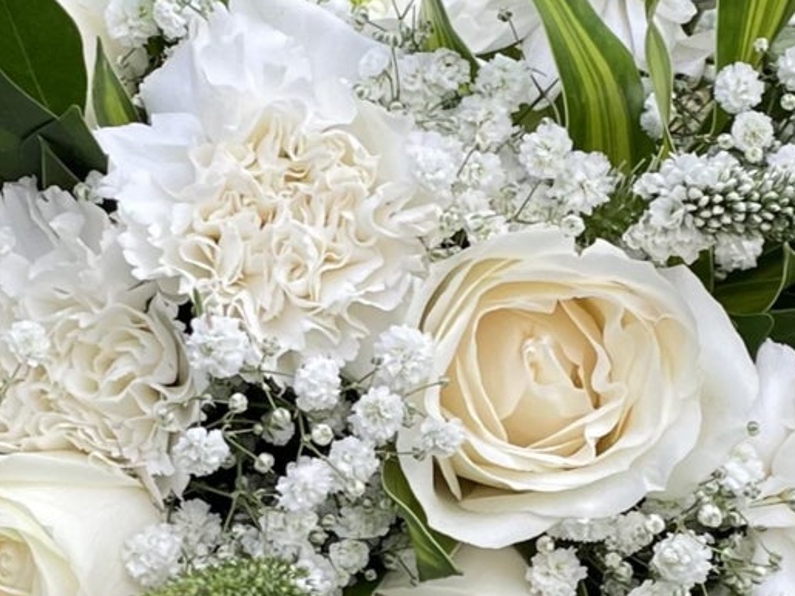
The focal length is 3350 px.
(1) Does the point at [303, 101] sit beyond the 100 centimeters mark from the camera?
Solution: no
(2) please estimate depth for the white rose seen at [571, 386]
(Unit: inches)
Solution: Its depth is about 21.5 inches.
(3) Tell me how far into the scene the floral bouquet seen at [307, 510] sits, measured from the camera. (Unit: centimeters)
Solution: 54.5 centimeters or so.
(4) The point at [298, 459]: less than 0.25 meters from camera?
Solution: no
